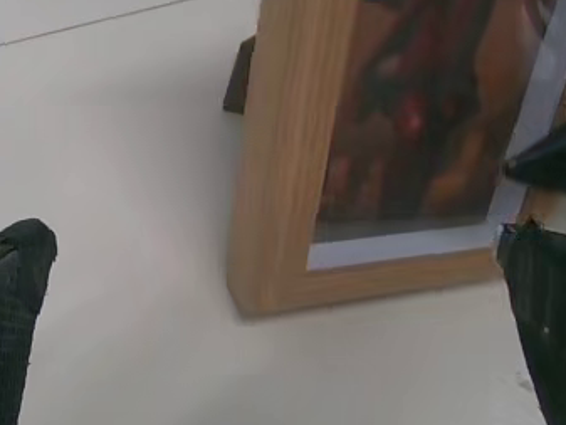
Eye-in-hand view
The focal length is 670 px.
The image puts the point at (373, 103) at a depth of 19.2 centimetres.
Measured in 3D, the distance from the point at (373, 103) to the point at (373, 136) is 1.1 centimetres.
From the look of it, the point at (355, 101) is 18.9 centimetres from the camera.
